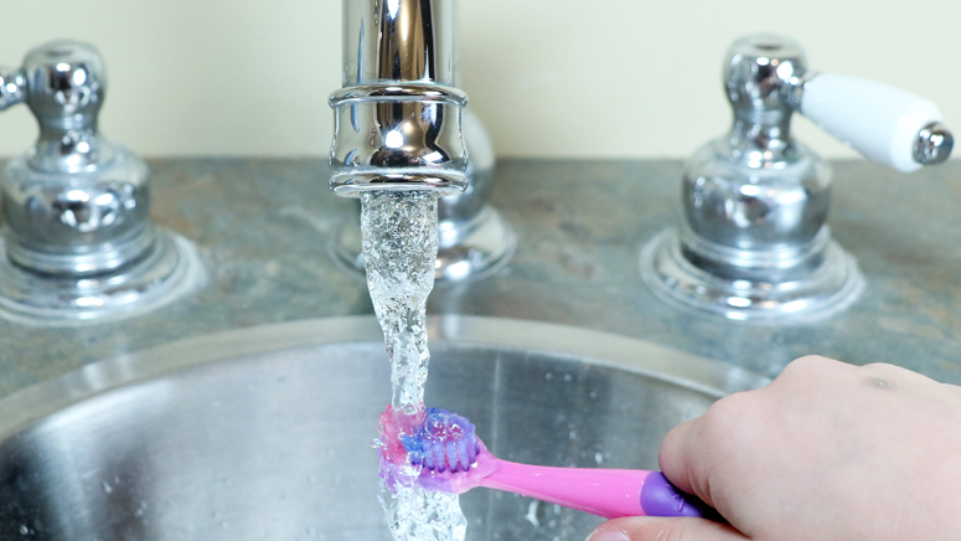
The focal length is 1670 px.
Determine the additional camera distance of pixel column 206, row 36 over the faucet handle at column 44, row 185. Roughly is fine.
Along the optical axis, pixel column 206, row 36 is offset behind the faucet handle at column 44, row 185 by 7 centimeters.
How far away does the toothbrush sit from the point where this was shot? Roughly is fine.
From the look of it, the toothbrush is 38 centimeters from the camera.
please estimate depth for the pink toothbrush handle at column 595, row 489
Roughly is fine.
The pink toothbrush handle at column 595, row 489 lies at roughly 36 centimeters from the camera.
